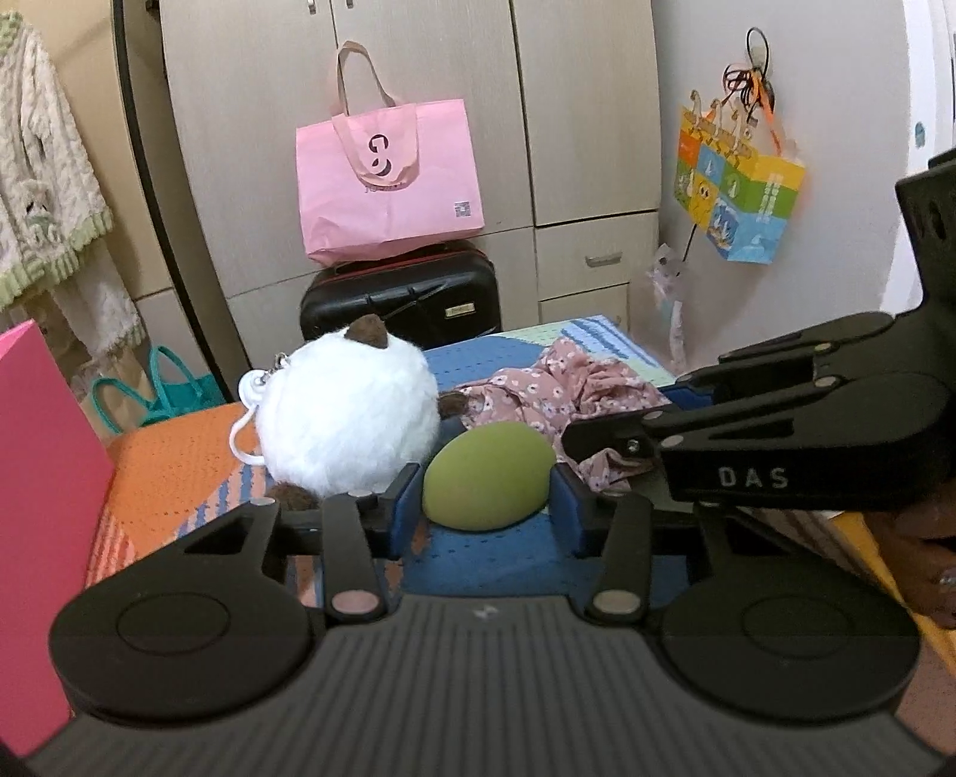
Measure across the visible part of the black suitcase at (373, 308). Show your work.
Physical span ≈ 34.6 cm
Edge pixels: (300, 324), (497, 283)
Apparent span = √((497 - 300)² + (324 - 283)²) = 201 px
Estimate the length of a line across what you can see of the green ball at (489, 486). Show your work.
Physical span ≈ 3.8 cm
Edge pixels: (489, 424), (489, 530)
Apparent span = 530 - 424 = 106 px
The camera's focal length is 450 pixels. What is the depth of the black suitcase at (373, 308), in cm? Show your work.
Depth = focal length · physical span / apparent span = 450 · 34.6 / 201 = 77.5 cm
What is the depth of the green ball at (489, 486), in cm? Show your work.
Depth = focal length · physical span / apparent span = 450 · 3.8 / 106 = 16.1 cm
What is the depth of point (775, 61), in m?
0.485
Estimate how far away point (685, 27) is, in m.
0.676
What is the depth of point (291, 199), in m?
0.778
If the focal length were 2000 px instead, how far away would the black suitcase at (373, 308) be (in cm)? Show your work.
Depth = focal length · physical span / apparent span = 2000 · 34.6 / 201 = 344.3 cm
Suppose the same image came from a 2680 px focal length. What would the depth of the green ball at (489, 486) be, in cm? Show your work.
Depth = focal length · physical span / apparent span = 2680 · 3.8 / 106 = 96.1 cm
